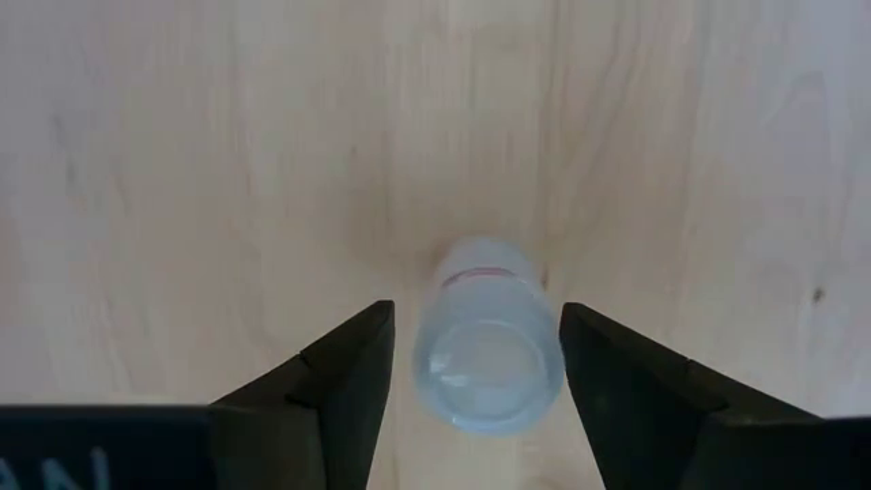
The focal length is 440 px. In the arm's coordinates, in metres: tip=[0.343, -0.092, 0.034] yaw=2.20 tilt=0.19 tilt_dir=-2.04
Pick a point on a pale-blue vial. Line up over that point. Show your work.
Pale-blue vial: pixel (486, 350)
Where the gripper would land: (480, 326)
Gap right in the image ≈ 0.002 m
Gap up in the image ≈ -0.001 m
Image right, in the arm's axes = (cos(yaw), sin(yaw)) = (cos(2.20), sin(2.20)) = (-0.589, 0.808)
Image up, in the arm's axes = (-sin(yaw), cos(yaw)) = (-0.808, -0.589)
Move = gap right · image right + gap up · image up = 0.002 · (-0.589, 0.808) + (-0.001) · (-0.808, -0.589) = (0.000, 0.002) m
Goal = tip + move = (0.343, -0.092) + (0.000, 0.002) = (0.343, -0.090) m
Distance to move = √(0.000² + 0.002²) = 0.002 m
Lined up to begin with (within 0.02 m)? 0.002 < 0.02, so yes
